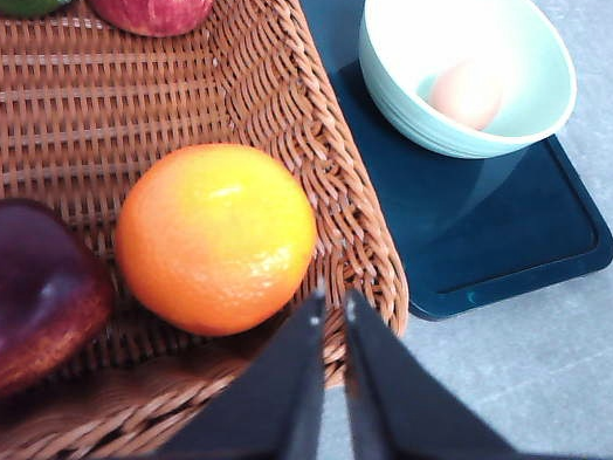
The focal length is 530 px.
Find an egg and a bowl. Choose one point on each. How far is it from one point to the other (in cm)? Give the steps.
Egg: at (467, 91), depth ~ 34.5 cm
Bowl: at (438, 12), depth ~ 35.6 cm
Gap in the image plane ~ 5.8 cm
Depth gap = 35.6 - 34.5 = 1.1 cm
Distance = sqrt(gap in the image plane**2 + depth gap**2) = sqrt(5.8**2 + 1.1**2) = 5.9 cm
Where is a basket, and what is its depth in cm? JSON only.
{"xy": [69, 103], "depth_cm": 25.7}
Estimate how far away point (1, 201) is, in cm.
17.7
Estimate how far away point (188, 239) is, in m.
0.187
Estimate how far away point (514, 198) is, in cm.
34.3
